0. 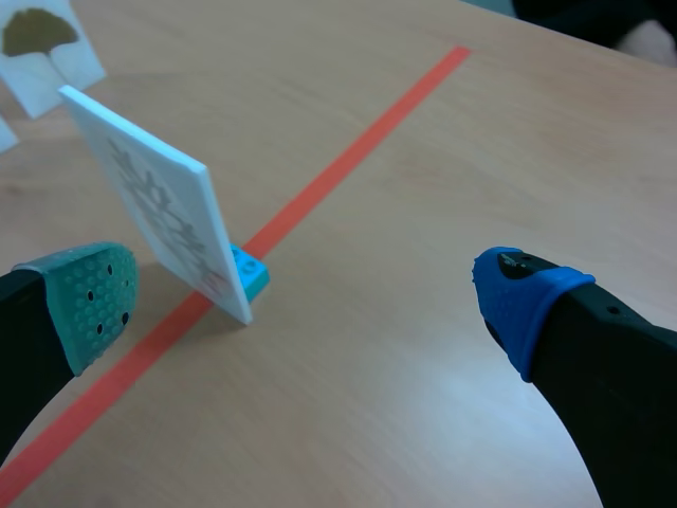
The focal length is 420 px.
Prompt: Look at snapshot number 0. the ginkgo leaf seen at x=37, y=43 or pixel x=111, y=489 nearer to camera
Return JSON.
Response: {"result": "pixel x=111, y=489"}

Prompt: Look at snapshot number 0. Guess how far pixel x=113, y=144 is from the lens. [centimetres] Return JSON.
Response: {"result_cm": 20.3}

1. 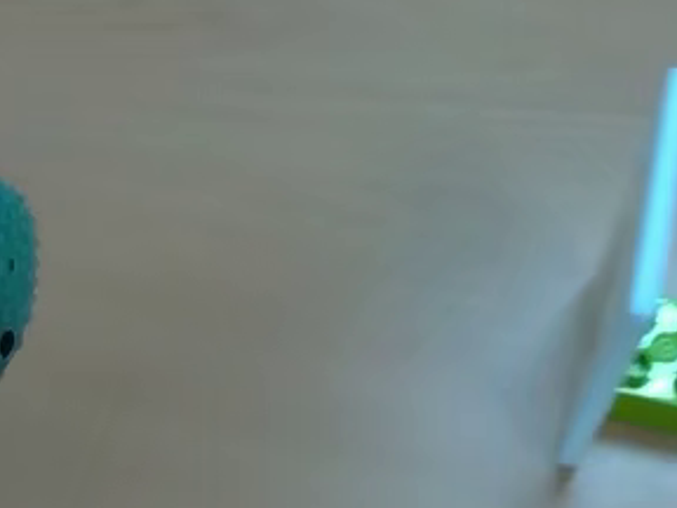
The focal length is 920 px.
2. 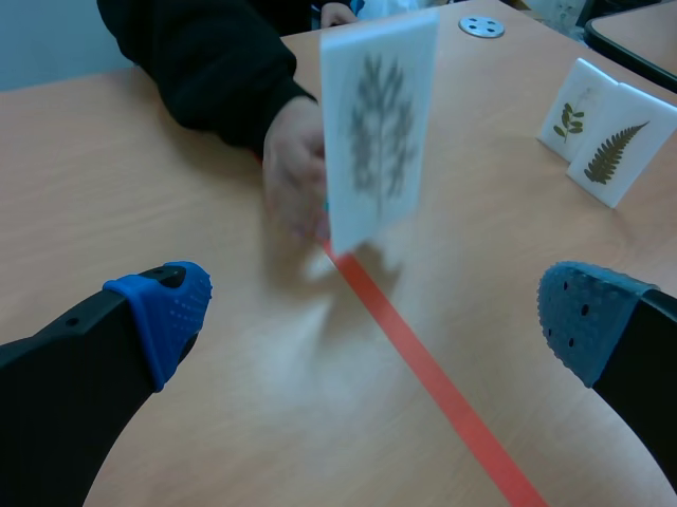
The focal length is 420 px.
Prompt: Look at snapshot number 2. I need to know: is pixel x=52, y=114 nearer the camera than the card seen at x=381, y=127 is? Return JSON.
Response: {"result": false}

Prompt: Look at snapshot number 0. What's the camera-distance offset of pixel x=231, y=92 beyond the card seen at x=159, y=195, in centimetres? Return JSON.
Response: {"result_cm": 22.6}

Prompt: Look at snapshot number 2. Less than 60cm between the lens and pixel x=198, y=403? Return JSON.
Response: {"result": true}

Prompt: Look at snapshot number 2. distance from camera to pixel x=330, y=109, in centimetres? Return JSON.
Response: {"result_cm": 22.9}

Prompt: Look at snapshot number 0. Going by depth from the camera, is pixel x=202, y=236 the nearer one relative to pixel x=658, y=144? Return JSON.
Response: {"result": true}

